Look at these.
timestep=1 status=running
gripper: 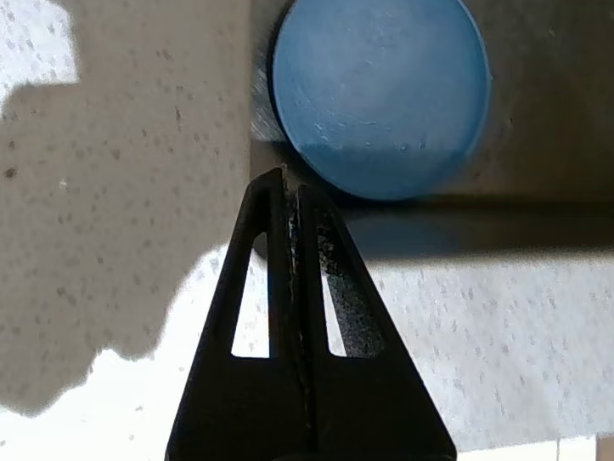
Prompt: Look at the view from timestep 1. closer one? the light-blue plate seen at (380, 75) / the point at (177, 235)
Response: the point at (177, 235)

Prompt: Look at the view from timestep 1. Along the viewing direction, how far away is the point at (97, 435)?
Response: 22 centimeters

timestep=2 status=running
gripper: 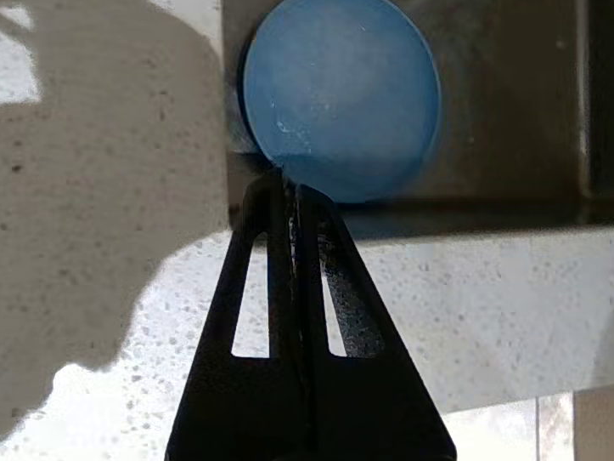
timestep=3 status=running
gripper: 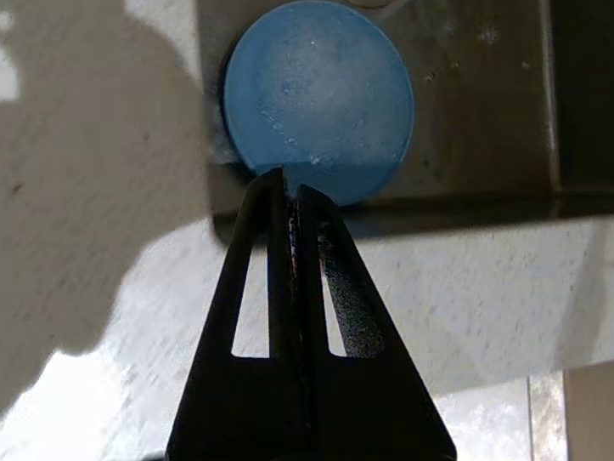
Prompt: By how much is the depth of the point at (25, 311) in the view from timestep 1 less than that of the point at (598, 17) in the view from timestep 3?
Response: 43 centimeters

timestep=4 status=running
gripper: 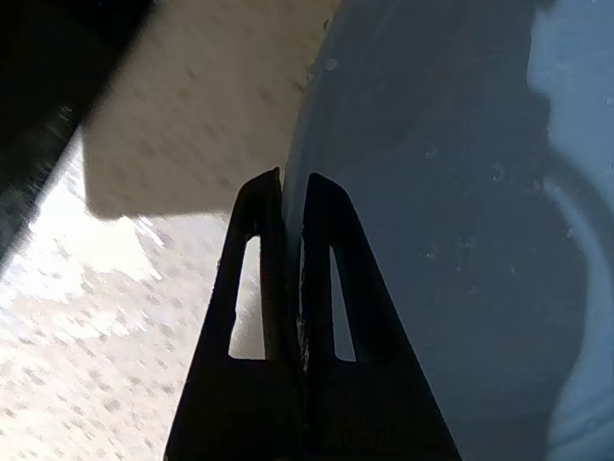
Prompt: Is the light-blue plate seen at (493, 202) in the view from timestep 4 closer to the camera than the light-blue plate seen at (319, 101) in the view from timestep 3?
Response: yes

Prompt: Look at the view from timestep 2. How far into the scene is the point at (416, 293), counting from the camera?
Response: 31 centimeters

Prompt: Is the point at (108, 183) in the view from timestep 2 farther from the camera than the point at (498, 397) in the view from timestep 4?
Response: yes

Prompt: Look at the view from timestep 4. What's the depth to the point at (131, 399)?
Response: 17 centimeters

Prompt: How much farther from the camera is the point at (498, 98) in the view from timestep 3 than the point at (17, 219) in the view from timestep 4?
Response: 51 centimeters

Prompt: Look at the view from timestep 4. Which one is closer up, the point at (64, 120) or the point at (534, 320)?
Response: the point at (64, 120)

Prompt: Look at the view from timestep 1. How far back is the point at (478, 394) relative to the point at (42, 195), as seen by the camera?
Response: 9 centimeters

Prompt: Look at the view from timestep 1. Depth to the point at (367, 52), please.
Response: 47 centimeters

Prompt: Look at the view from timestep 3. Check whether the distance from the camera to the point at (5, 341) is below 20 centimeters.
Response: no

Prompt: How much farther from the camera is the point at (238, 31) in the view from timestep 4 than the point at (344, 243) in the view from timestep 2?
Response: 3 centimeters

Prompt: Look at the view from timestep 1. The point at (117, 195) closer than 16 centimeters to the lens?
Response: no

